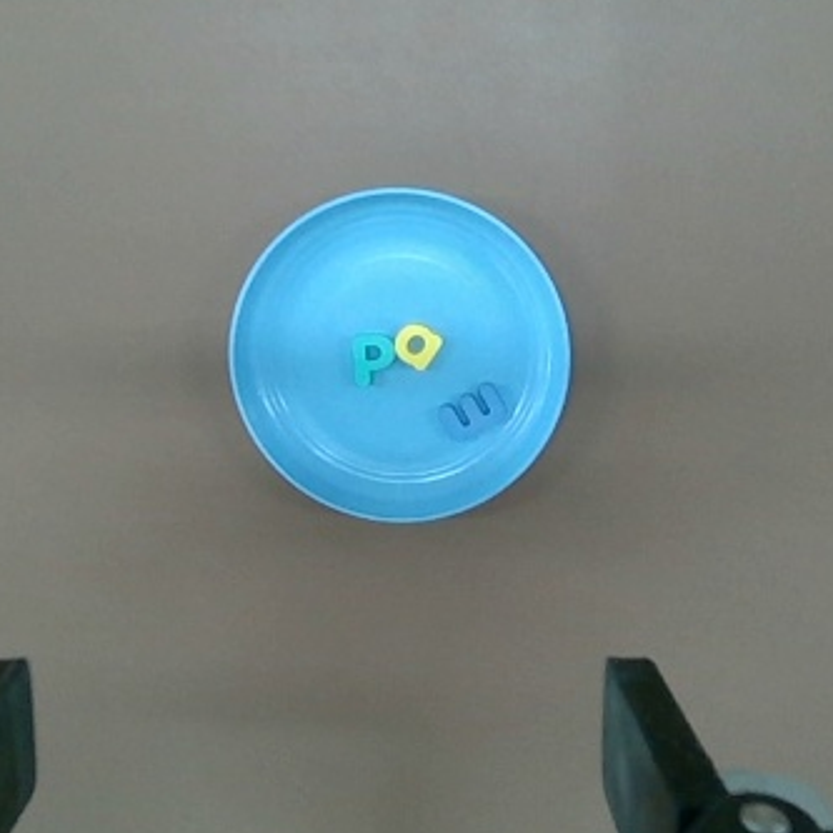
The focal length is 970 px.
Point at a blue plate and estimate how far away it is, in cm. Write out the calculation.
Pixel: (401, 328)
Opposite edges: (281, 236), (520, 475)
Span in pixels = sqrt((520 - 281)^2 + (475 - 236)^2) = 338 px
Physical span: about 19.7 cm
Distance from the camera = focal length * physical span / span in pixels = 970 * 19.7 / 338 = 56.5 cm
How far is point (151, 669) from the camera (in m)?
0.628
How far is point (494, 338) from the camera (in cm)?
57.5
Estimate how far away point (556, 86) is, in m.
0.557
